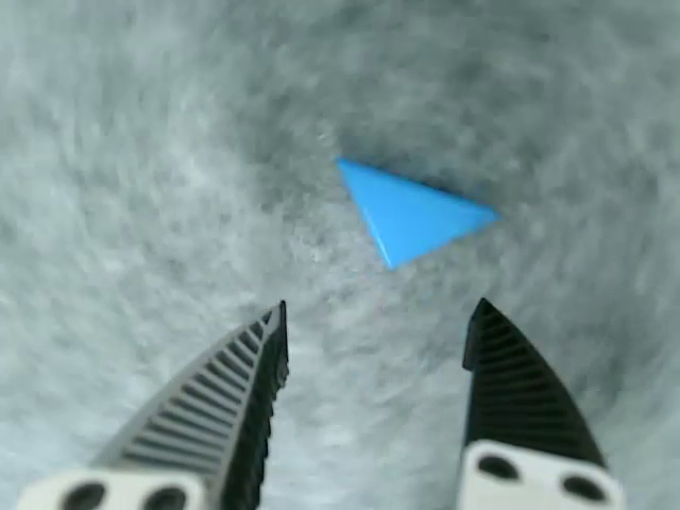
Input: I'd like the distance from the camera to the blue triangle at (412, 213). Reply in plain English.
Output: The camera is separated from the blue triangle at (412, 213) by 135 mm.
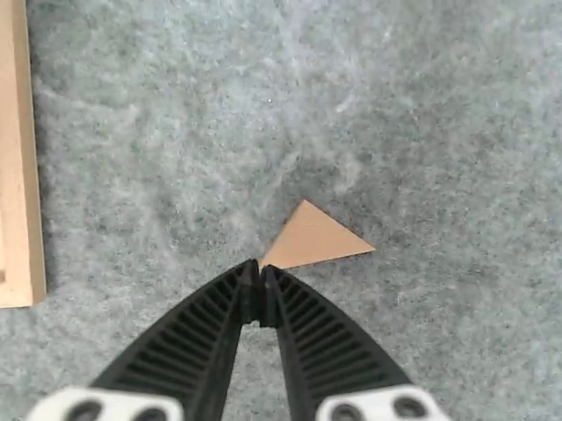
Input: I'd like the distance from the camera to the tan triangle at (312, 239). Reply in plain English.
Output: The camera is separated from the tan triangle at (312, 239) by 150 mm.
